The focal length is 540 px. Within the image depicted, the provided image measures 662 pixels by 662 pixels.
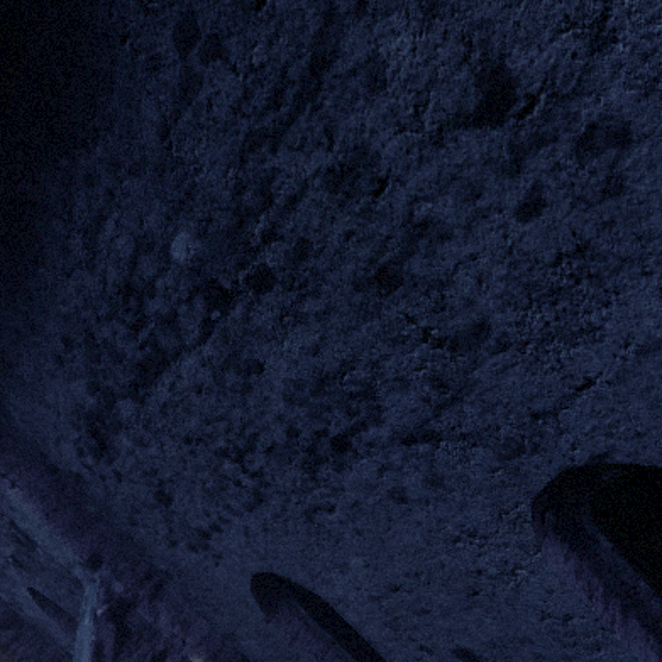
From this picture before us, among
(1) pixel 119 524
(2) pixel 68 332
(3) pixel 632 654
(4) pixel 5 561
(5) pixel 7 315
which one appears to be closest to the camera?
(3) pixel 632 654

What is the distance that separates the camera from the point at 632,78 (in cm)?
157

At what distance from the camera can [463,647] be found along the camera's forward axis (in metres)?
3.26

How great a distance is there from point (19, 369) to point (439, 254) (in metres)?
3.69

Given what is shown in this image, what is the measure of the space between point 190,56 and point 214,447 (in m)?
2.23

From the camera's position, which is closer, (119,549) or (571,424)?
(571,424)

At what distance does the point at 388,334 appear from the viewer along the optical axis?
2399 millimetres

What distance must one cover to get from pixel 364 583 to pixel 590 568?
146 centimetres

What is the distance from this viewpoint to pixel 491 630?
9.94ft

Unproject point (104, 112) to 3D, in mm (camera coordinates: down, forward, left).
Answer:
(-946, 2633, 1001)

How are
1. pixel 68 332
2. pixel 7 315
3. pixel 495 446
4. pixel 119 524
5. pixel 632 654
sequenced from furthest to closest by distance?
pixel 119 524 → pixel 7 315 → pixel 68 332 → pixel 632 654 → pixel 495 446

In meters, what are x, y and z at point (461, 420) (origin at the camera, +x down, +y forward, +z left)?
(0.42, 2.41, -0.60)

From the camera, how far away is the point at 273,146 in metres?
2.26

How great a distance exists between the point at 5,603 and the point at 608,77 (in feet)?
31.3

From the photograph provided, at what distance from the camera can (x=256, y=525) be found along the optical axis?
3781 mm

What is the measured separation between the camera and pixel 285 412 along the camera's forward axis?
3.01 meters

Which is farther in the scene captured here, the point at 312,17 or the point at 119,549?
the point at 119,549

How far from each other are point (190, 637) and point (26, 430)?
251cm

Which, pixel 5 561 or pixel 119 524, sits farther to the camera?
pixel 5 561

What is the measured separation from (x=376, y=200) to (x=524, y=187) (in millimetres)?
549

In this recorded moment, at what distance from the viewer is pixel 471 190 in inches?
76.3

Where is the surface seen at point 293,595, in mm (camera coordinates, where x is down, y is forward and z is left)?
(2308, 4459, 321)

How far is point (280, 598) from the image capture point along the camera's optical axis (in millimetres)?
4620
